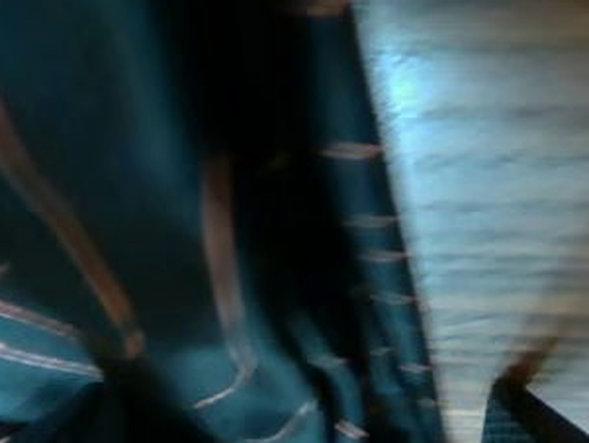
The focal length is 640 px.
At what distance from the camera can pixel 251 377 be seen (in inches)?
3.81

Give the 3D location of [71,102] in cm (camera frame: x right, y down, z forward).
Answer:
(-2.3, -1.2, 6.4)

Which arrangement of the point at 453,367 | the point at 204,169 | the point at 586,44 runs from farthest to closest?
the point at 453,367
the point at 204,169
the point at 586,44

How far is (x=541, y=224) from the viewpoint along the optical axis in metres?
0.064

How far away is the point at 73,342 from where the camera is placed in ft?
0.332

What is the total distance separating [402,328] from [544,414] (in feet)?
0.067

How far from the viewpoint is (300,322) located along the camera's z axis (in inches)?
3.39

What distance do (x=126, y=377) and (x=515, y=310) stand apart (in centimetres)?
6.3

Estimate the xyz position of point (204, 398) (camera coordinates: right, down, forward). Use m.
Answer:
(-0.014, 0.028, 0.104)

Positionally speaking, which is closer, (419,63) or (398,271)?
(419,63)

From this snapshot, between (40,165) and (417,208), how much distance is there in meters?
0.043

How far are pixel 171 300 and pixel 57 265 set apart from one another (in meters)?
0.016

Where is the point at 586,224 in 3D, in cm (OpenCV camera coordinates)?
(2.9, 0.0, 6.3)

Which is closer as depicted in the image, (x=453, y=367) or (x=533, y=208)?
(x=533, y=208)

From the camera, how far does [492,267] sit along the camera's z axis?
0.233ft

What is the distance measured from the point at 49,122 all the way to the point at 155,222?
16mm

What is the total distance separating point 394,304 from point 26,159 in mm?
47

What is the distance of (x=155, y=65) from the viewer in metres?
0.059

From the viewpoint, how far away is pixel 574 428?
77 millimetres

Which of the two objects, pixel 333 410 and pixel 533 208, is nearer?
pixel 533 208

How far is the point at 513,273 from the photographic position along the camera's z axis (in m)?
0.071

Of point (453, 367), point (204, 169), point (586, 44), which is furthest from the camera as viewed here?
point (453, 367)

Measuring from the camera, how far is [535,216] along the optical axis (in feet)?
0.208
